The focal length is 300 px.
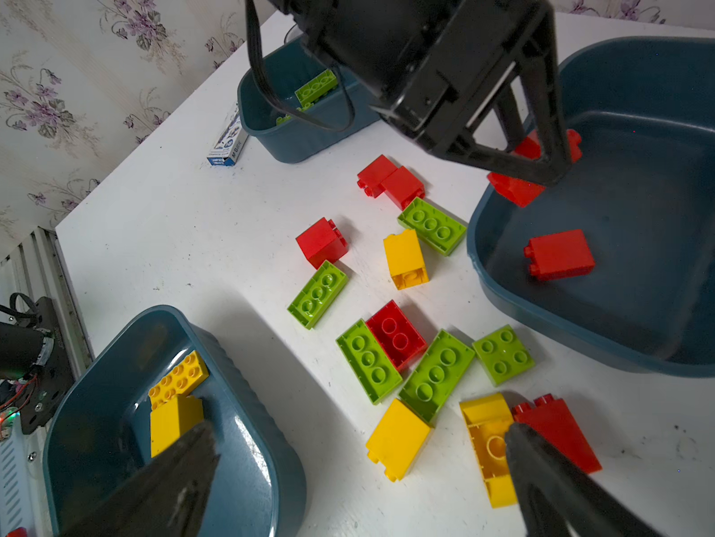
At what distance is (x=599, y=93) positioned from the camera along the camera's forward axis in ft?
0.920

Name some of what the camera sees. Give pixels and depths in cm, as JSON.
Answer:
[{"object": "yellow lego", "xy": [489, 442], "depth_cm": 8.8}]

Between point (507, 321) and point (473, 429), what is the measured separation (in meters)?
0.087

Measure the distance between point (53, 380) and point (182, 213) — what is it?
25.6 centimetres

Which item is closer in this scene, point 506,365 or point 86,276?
point 506,365

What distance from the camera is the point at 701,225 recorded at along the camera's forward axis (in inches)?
9.07

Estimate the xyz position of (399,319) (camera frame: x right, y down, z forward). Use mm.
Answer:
(37, 42, 264)

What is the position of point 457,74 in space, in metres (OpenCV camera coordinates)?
(0.038, -0.070, 0.115)

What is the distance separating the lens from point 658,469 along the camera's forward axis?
0.189 meters

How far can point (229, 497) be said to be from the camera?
0.870ft

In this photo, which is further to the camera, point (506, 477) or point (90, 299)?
point (90, 299)

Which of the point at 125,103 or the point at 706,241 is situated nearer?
the point at 706,241

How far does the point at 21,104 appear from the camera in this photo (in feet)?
1.669

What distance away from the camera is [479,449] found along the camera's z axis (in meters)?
0.203

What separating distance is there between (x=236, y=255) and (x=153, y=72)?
0.498 m

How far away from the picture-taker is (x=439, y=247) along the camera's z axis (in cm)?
29.0

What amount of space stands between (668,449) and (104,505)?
0.287 meters

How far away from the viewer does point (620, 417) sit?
20.4 centimetres
